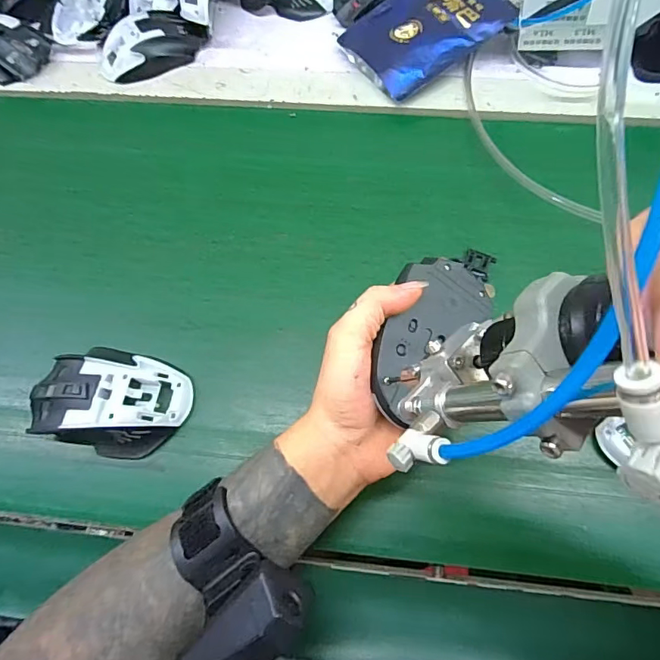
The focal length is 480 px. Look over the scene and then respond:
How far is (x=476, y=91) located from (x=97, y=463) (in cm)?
47.8

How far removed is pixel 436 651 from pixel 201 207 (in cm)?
40.8

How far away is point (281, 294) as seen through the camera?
42.0 cm

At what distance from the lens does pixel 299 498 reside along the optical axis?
0.927 feet

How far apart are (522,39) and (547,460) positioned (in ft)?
1.327

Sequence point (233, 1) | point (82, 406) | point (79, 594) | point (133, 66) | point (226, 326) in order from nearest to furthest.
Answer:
point (79, 594), point (82, 406), point (226, 326), point (133, 66), point (233, 1)

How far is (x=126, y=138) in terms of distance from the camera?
0.537 meters

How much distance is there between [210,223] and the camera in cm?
46.2

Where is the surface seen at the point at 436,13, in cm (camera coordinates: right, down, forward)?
(11.2, -33.3, 46.4)

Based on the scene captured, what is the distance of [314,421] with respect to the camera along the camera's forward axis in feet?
0.933

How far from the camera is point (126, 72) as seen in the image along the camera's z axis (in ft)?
1.718

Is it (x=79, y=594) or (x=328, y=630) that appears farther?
(x=328, y=630)

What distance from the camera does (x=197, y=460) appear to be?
378 millimetres

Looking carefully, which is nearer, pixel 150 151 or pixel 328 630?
pixel 328 630

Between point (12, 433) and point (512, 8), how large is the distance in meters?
0.587

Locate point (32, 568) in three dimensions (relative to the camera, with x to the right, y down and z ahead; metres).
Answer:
(-0.203, 0.162, 0.377)

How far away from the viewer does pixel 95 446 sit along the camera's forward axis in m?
0.393

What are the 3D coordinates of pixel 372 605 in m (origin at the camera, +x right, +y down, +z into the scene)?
(0.031, 0.180, 0.335)

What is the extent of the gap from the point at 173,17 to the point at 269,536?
0.550 m

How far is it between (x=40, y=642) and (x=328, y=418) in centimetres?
17.6

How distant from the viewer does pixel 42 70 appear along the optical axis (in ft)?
1.812

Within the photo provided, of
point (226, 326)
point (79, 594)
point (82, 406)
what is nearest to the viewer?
point (79, 594)

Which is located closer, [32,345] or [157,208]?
[32,345]
